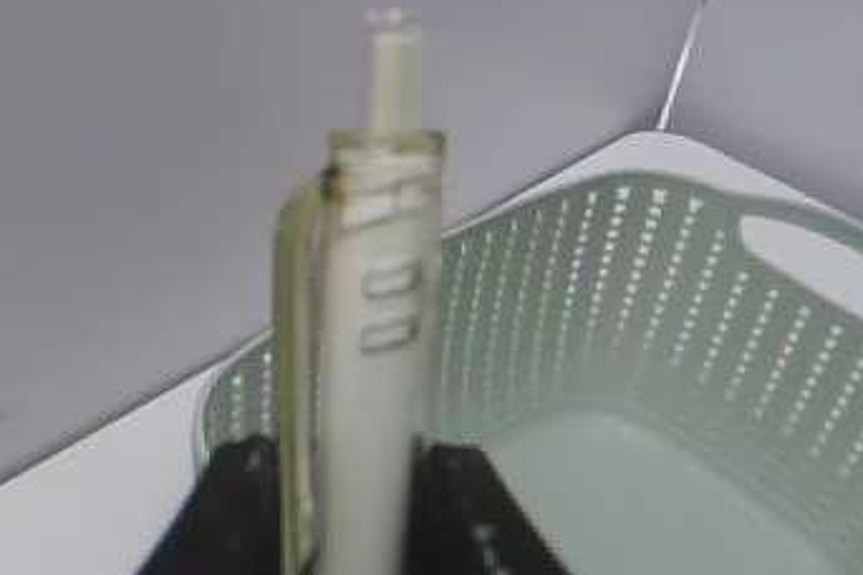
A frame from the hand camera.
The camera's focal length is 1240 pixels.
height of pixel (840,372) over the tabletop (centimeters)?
It's 5.7 centimeters up.
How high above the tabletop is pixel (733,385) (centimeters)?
Its height is 3.3 centimeters.
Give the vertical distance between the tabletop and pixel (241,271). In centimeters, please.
Its height is 3.5 centimeters.
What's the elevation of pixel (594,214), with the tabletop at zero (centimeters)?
Its height is 8.0 centimeters.
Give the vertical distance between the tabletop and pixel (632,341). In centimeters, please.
Its height is 3.0 centimeters.
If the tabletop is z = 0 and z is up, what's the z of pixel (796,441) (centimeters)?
It's 2.9 centimeters up.
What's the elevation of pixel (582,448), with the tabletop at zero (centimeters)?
Its height is 0.0 centimeters.
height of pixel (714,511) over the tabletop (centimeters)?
Its height is 0.0 centimeters.
